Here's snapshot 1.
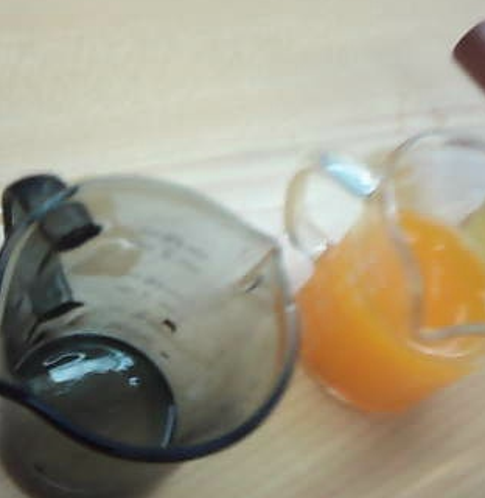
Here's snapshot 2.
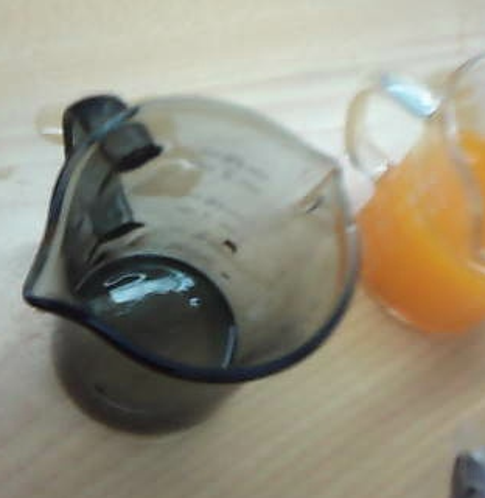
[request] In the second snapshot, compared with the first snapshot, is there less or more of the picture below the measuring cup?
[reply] more
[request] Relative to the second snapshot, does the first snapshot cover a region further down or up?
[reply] up
